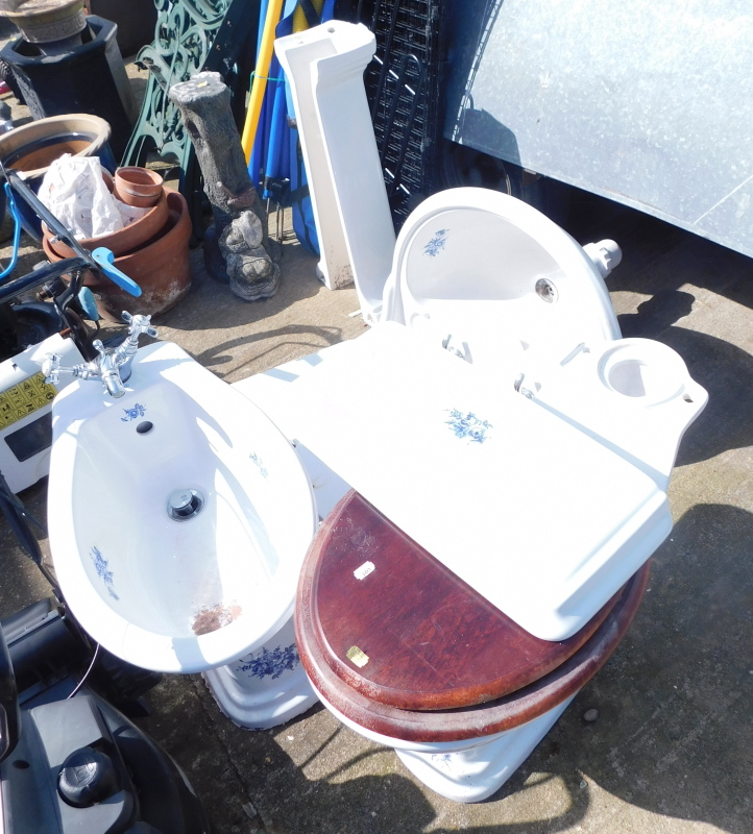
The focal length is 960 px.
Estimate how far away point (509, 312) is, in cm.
160.3
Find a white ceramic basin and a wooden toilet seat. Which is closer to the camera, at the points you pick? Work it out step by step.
White ceramic basin: at (158, 553), depth ~ 142.6 cm
Wooden toilet seat: at (431, 638), depth ~ 116.9 cm
Depths: 116.9 < 142.6
Closer: wooden toilet seat
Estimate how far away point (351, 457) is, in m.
1.254
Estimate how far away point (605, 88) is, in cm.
159.5
